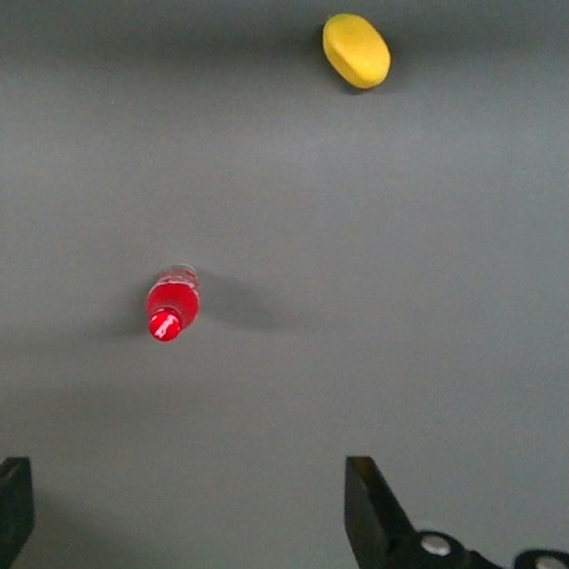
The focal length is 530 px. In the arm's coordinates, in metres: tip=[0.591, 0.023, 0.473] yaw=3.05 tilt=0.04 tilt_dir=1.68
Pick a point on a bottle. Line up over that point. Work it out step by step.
Bottle: pixel (174, 296)
Going straight down, the gripper lands at: (206, 262)
Gap right in the picture ≈ -0.029 m
Gap up in the picture ≈ -0.015 m
Picture right, in the arm's axes = (cos(yaw), sin(yaw)) = (cos(3.05), sin(3.05)) = (-0.996, 0.091)
Picture up, in the arm's axes = (-sin(yaw), cos(yaw)) = (-0.091, -0.996)
Move = gap right × picture right + gap up × picture up = -0.029 × (-0.996, 0.091) + (-0.015) × (-0.091, -0.996) = (0.030, 0.012) m
Target = tip + move = (0.591, 0.023) + (0.030, 0.012) = (0.621, 0.035) m
Length of the move = √(0.030² + 0.012²) = 0.032 m
Lined up already (within 0.02 m)? 0.032 ≥ 0.02, so no
